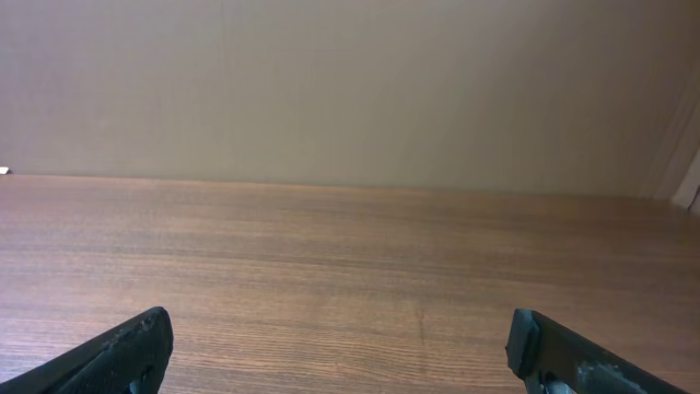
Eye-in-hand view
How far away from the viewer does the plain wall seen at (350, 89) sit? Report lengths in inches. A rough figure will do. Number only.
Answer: 22
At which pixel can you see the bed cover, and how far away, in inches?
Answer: not in this picture
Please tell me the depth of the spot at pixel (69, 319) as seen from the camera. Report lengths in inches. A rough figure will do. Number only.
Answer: 13
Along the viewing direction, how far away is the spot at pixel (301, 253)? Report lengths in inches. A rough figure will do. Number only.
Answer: 18
